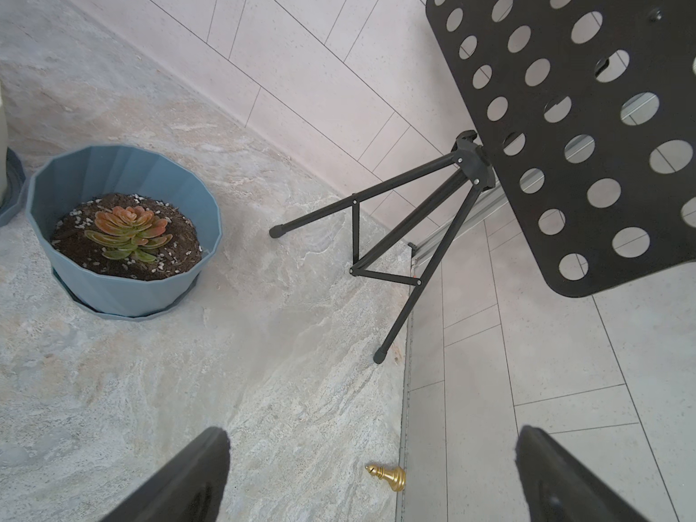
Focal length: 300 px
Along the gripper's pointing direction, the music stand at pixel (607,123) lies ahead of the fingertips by 214 millimeters.
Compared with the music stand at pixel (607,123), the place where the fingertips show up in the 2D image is lower.
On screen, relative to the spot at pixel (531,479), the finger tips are higher.
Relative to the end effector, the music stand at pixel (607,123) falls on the right.
